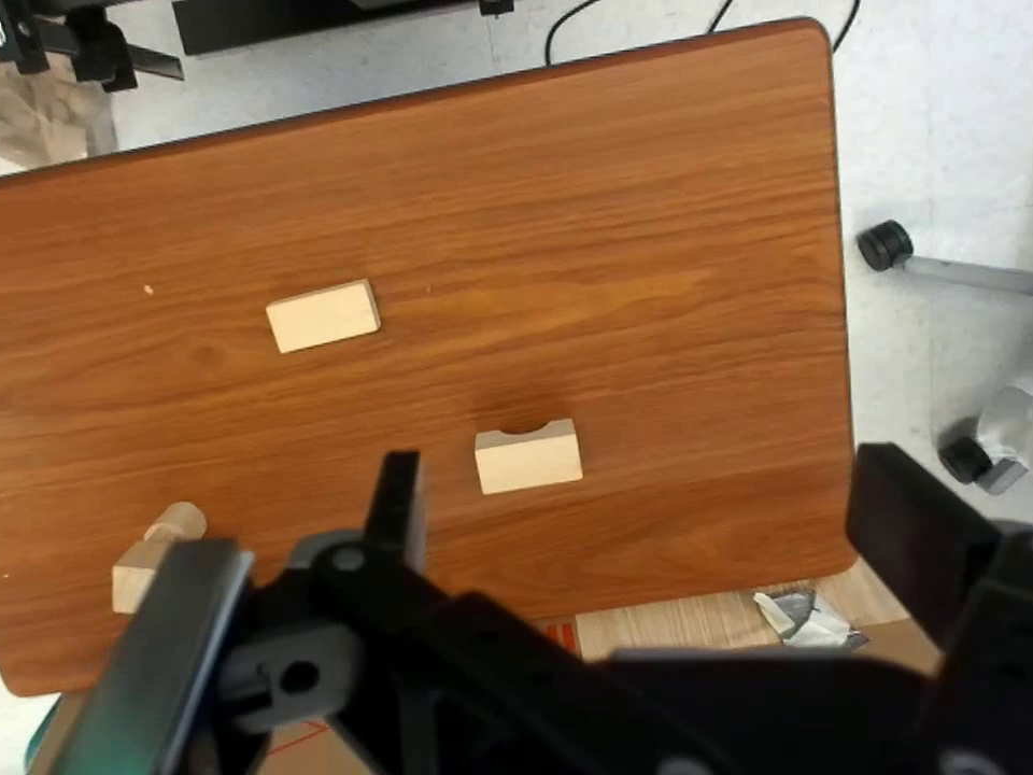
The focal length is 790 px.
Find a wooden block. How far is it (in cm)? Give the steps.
Location: (327, 315)
Endpoints: (274, 329), (374, 304)
Span in pixels = sqrt((374 - 274)^2 + (329 - 304)^2) = 103 px
True span: about 6.2 cm
Depth = focal length * true span / span in pixels = 790 * 6.2 / 103 = 47.6 cm
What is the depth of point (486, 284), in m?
0.469
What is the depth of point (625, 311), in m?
0.474
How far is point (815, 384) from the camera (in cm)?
48.6
